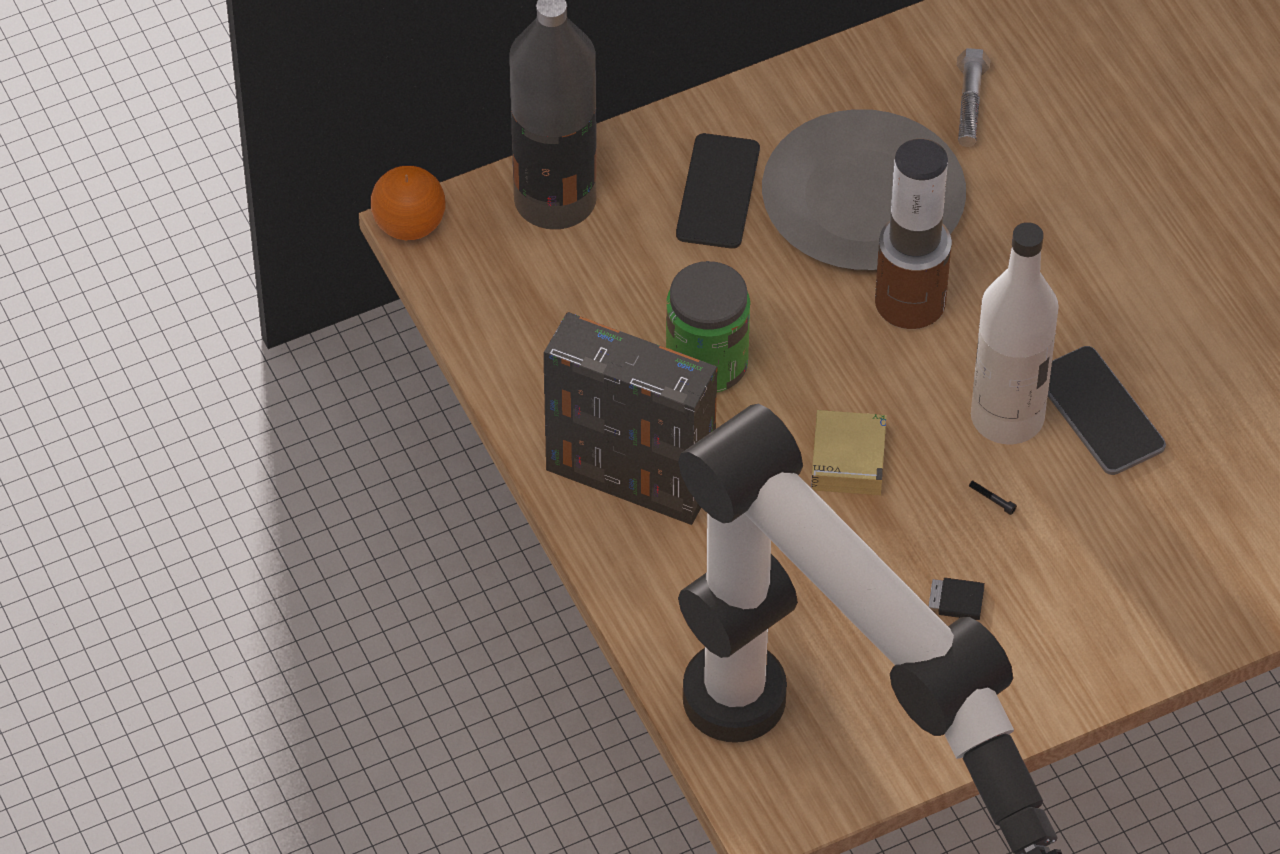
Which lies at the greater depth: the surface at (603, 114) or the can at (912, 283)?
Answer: The surface at (603, 114).
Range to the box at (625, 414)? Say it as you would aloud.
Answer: Four hundred sixty-five centimetres.
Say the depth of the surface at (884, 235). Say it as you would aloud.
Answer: Four hundred eighty-four centimetres.
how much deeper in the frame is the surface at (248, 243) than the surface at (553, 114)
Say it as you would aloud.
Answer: Ninety-three centimetres.
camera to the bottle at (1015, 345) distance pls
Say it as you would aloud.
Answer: Four hundred sixty-eight centimetres.
